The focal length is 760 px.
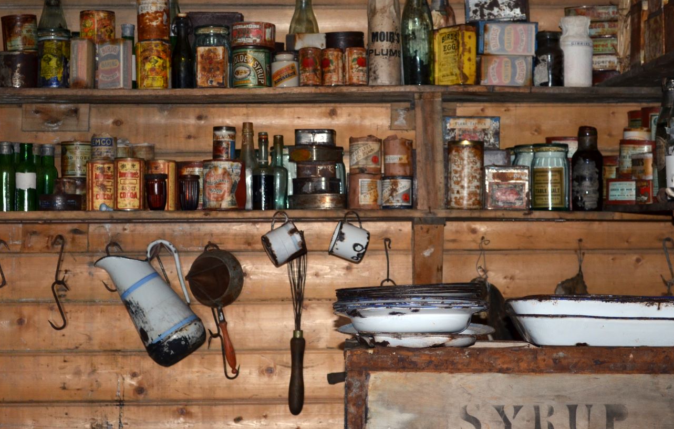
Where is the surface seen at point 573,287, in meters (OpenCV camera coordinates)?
(0.64, 0.20, 2.05)

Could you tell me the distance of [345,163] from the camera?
6.81 feet

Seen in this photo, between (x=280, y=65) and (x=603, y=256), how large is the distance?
1.03m

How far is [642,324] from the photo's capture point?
1324 millimetres

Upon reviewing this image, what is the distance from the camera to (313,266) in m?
2.08

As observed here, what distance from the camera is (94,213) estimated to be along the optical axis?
1.85 m

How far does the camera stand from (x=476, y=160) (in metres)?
1.88

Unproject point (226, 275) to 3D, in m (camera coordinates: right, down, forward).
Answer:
(-0.29, 0.16, 2.01)

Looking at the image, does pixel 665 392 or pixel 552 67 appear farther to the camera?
pixel 552 67

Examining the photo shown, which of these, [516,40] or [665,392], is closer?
[665,392]

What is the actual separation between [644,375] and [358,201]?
0.82 metres

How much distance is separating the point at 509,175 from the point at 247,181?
2.17 feet

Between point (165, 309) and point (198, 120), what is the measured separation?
54 cm

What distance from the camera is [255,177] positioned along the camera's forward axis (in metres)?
1.91

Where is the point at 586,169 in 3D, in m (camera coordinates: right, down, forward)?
(0.63, -0.11, 1.90)

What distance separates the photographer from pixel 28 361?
208cm

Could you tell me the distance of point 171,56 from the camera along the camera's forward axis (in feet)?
6.42

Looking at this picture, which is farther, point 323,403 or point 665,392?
point 323,403

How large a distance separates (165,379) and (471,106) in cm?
112

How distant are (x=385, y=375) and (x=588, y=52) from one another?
107 cm

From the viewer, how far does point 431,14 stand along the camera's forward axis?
1967 millimetres
